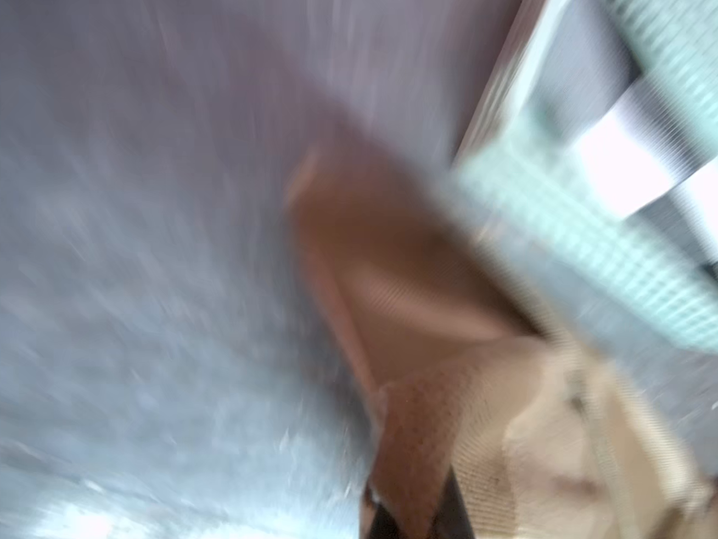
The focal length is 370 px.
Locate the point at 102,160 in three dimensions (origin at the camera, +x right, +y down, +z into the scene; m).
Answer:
(-0.129, -0.053, 0.213)

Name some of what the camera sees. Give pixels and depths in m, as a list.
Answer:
- brown scarf (409, 441): 0.089 m
- mint-green basket (608, 269): 0.279 m

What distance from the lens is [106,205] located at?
0.212 metres

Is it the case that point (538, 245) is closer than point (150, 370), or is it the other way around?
point (150, 370)

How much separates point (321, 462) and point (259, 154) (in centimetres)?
17.9

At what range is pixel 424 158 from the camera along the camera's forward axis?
0.263 metres

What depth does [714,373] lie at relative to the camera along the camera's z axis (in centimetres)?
35.2

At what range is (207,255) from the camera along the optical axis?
224 millimetres

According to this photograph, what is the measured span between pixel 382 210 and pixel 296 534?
0.192 meters

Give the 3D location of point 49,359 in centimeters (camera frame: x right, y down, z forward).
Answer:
(-14.4, 4.0, 20.5)

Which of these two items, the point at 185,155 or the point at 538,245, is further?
the point at 538,245

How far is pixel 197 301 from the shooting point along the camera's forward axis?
22.2cm

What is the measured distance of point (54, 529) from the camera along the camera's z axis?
204 mm

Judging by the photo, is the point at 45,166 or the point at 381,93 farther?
the point at 381,93

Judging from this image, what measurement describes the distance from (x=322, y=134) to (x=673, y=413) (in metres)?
0.411

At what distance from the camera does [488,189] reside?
270mm

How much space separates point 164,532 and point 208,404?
2.40 inches

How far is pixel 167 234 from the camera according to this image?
0.219m
